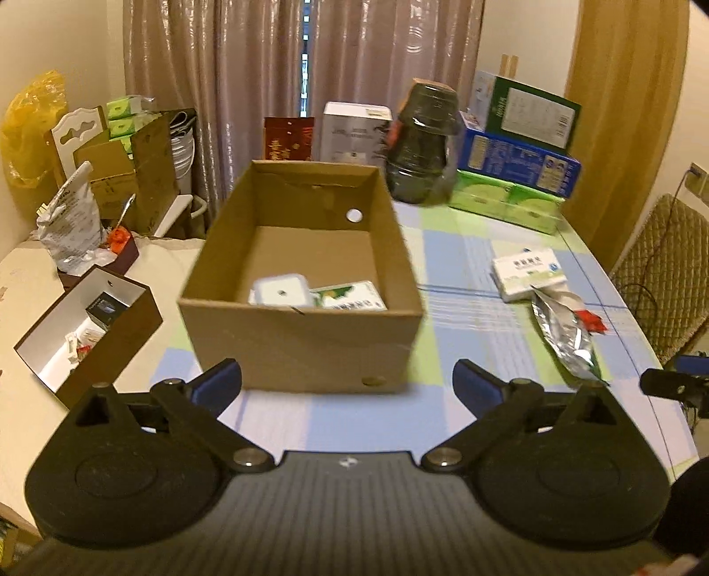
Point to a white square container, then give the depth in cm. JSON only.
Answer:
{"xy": [280, 290], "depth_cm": 37.7}

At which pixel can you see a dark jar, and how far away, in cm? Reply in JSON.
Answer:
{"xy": [421, 146], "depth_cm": 61.7}

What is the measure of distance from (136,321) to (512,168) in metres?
0.89

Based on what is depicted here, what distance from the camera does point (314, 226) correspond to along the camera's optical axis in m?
0.59

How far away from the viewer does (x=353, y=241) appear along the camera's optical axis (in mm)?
570

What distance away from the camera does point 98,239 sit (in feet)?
2.84

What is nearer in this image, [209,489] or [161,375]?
[209,489]

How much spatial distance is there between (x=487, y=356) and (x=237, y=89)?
5.293 ft

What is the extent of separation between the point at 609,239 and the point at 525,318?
0.84m

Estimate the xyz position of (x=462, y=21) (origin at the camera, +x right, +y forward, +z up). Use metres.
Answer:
(0.535, 1.127, 1.220)

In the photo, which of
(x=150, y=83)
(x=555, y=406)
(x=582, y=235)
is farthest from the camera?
(x=150, y=83)

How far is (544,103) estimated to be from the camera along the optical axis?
510 millimetres

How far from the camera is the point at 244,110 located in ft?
4.81

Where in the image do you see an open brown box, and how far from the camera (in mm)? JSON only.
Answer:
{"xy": [88, 328], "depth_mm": 664}

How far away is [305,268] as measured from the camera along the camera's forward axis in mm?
506

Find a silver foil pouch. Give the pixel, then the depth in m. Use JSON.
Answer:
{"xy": [562, 337], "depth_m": 0.395}

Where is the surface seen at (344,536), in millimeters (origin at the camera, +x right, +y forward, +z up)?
(-1, 41, -40)

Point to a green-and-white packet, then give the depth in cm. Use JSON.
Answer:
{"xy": [352, 299], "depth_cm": 41.6}

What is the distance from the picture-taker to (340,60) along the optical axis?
134.1 centimetres

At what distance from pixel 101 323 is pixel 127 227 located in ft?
1.55

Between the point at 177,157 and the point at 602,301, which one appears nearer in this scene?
the point at 602,301

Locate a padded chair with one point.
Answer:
(660,275)

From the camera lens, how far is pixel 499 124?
0.57 meters
